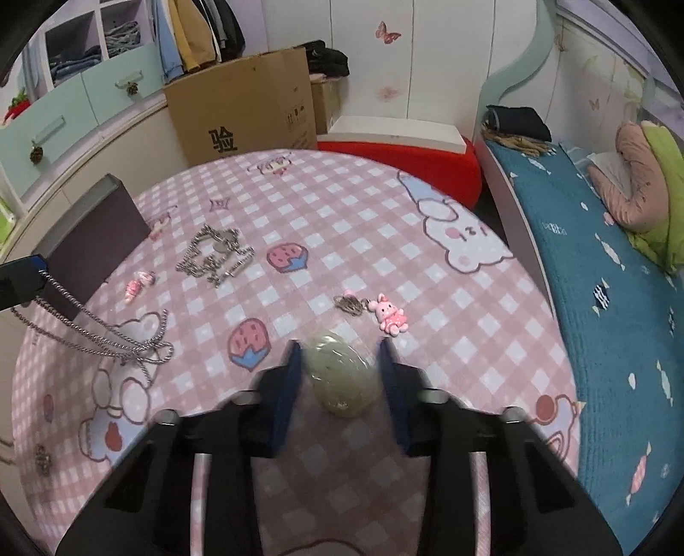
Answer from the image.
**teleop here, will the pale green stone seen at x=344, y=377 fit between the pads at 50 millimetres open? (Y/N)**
Y

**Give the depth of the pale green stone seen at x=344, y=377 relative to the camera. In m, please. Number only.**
0.115

